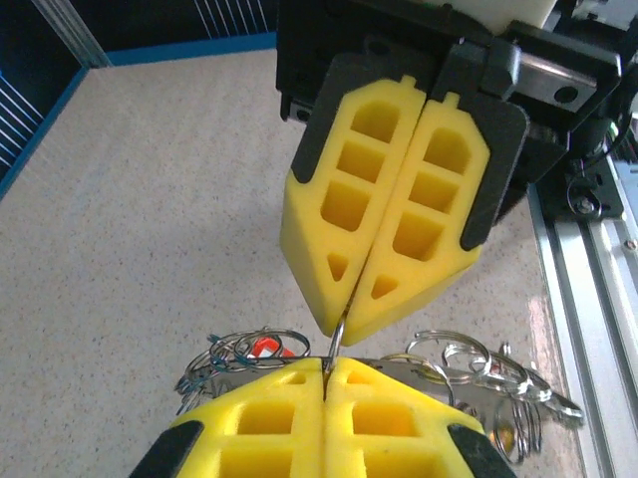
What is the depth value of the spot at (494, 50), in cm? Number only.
10.2
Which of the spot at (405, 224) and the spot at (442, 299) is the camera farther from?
spot at (442, 299)
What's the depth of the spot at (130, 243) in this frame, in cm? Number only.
47.1
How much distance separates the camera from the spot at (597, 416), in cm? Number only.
29.3
